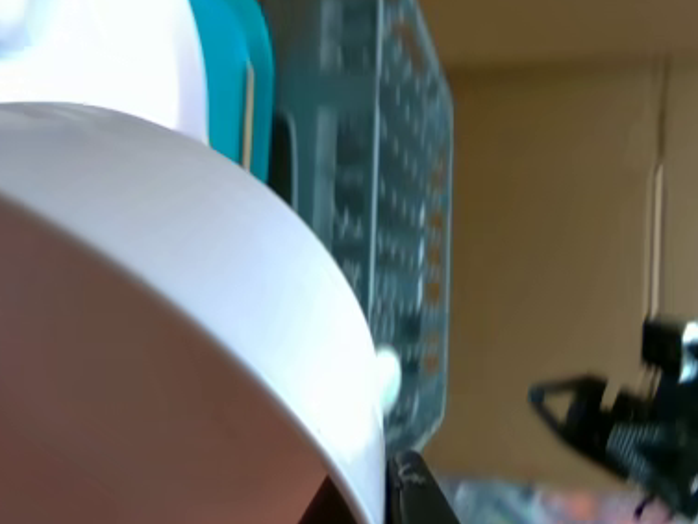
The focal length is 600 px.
**i need the depth for the point at (556, 523)
A) 55.6 cm
B) 391.7 cm
C) 204.3 cm
D) 106.6 cm**
D

**i need the depth for the point at (34, 341)
A) 21.5 cm
B) 12.4 cm
C) 37.2 cm**
B

**i need the depth for the point at (552, 108)
A) 58.8 cm
B) 113.3 cm**
B

**i need the depth for the point at (574, 300)
A) 26.1 cm
B) 109.6 cm
C) 12.7 cm
D) 53.4 cm**
B

**i need the depth for the point at (417, 34)
A) 32.0 cm
B) 308.9 cm
C) 68.1 cm
D) 145.0 cm**
C

**i need the depth for the point at (293, 463)
A) 6.0 cm
B) 2.8 cm
C) 12.7 cm**
C

**Estimate the distance from the camera to the point at (487, 513).
A) 1165.5 cm
B) 109.7 cm
C) 241.2 cm
D) 530.2 cm**
B

